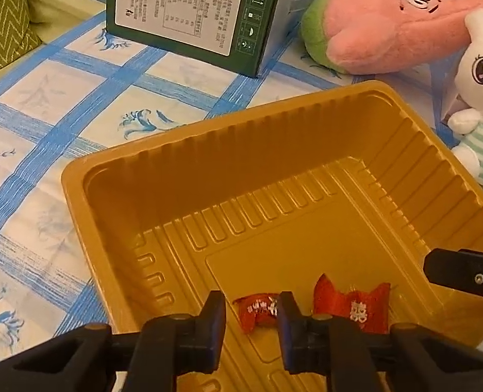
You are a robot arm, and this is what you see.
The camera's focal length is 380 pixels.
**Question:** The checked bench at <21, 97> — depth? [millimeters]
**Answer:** Around 336 mm.

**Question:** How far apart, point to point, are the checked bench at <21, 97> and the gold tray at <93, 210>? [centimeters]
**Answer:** roughly 21.6 cm

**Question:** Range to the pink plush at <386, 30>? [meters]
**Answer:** Roughly 0.373 m from the viewpoint.

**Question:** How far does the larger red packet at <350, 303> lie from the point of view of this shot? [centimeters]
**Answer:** Approximately 22.8 cm.

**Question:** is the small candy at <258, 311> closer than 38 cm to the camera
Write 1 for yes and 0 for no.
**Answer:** 1

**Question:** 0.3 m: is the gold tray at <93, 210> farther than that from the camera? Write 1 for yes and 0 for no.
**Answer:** 0

